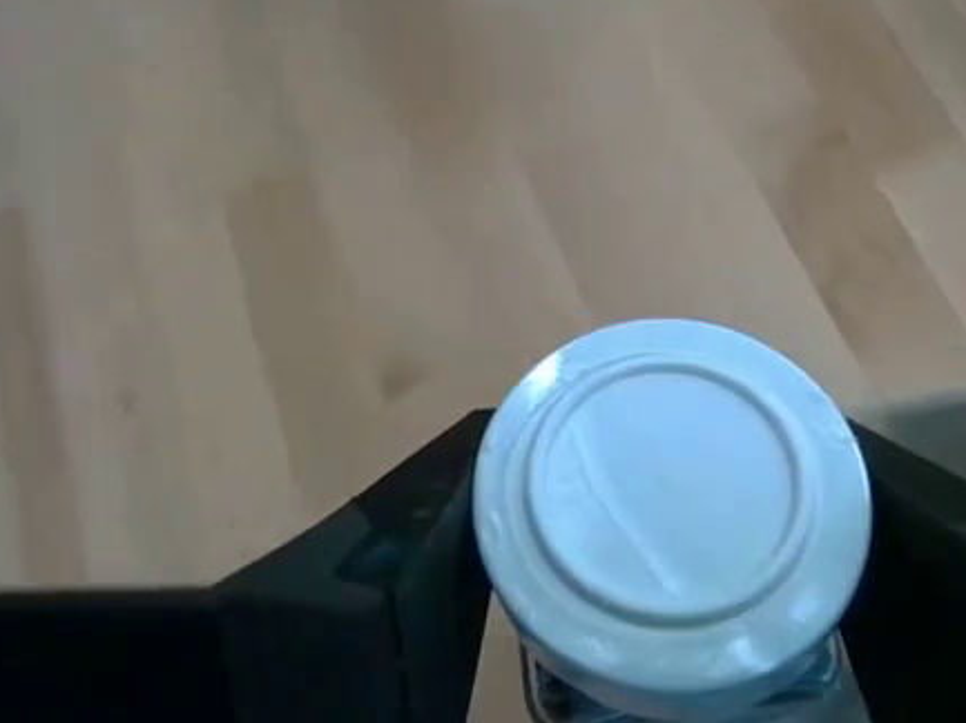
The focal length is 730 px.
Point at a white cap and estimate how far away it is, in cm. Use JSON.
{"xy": [672, 483], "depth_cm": 8.1}
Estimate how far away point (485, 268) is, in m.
0.335
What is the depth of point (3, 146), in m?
0.388
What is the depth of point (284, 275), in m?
0.345
